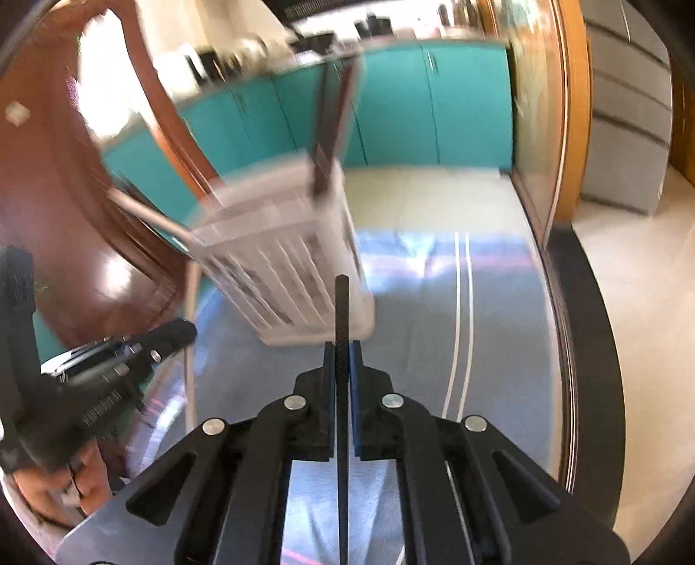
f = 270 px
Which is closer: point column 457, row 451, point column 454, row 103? point column 457, row 451
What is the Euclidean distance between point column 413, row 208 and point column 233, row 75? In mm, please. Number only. 1265
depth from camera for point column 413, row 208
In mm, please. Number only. 1178
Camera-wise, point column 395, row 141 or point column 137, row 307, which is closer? point column 137, row 307
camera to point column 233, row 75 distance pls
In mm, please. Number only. 1084
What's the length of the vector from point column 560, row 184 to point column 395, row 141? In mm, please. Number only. 919
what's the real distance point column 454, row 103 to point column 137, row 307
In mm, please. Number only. 1418
